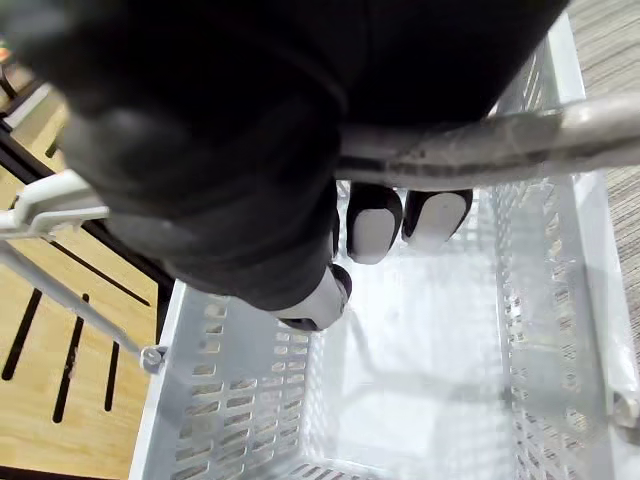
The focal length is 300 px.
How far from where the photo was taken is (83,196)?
8.8 cm

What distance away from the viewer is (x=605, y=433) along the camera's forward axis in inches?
4.45

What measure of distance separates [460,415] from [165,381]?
27.4cm

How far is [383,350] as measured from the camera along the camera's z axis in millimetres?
344

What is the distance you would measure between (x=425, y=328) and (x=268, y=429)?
0.20 meters

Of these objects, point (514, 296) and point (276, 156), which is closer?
point (276, 156)

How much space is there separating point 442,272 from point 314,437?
9.29 inches

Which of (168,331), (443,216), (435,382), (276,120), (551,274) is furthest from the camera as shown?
(435,382)

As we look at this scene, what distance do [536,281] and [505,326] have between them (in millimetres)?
136

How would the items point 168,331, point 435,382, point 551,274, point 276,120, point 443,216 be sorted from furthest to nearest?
point 435,382 > point 168,331 > point 551,274 > point 443,216 > point 276,120

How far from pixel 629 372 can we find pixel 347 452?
284mm

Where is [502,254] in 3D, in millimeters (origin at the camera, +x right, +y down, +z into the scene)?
(190, 2, 302)

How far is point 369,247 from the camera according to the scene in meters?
0.10

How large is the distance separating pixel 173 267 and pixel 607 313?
0.16 metres

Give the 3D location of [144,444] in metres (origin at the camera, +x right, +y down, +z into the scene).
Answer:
(-0.114, 0.131, 0.204)

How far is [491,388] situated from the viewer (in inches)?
11.69

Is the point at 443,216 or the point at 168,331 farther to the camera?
the point at 168,331

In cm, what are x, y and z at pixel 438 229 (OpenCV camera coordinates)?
(3.9, -0.7, 9.3)

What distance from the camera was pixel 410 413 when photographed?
1.032 feet

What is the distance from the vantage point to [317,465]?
0.33m

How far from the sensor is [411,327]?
34.2cm

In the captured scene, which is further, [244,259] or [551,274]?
[551,274]

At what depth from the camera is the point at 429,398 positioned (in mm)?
314
